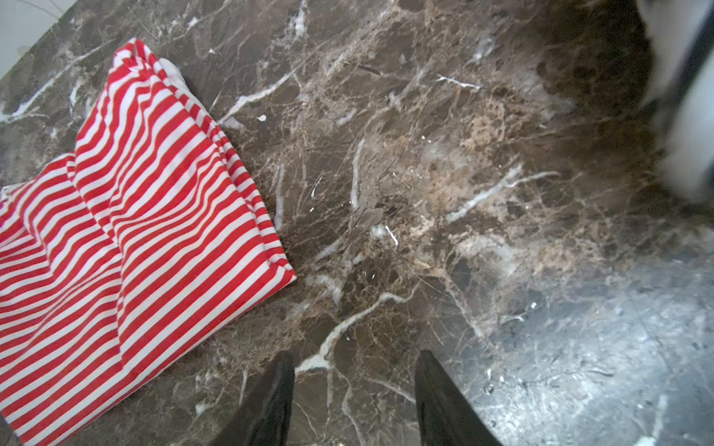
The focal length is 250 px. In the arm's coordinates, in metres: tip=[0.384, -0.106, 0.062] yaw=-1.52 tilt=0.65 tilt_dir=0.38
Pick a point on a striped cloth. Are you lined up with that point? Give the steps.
Striped cloth: at (142, 253)
Going straight down, the gripper lands at: (373, 331)
Error right in the picture: about -0.133 m
Error up in the picture: about 0.043 m
Picture right, in the arm's axes = (cos(yaw), sin(yaw)) = (cos(-1.52), sin(-1.52)) = (0.051, -0.999)
Picture up, in the arm's axes = (-sin(yaw), cos(yaw)) = (0.999, 0.051)
Move = error right * picture right + error up * picture up = -0.133 * (0.051, -0.999) + 0.043 * (0.999, 0.051) = (0.036, 0.135) m
New position = tip + move = (0.384, -0.106) + (0.036, 0.135) = (0.420, 0.029) m
Distance to move = sqrt(0.036^2 + 0.135^2) = 0.140 m
Lined up (within 0.02 m)? 0.140 >= 0.02, so no
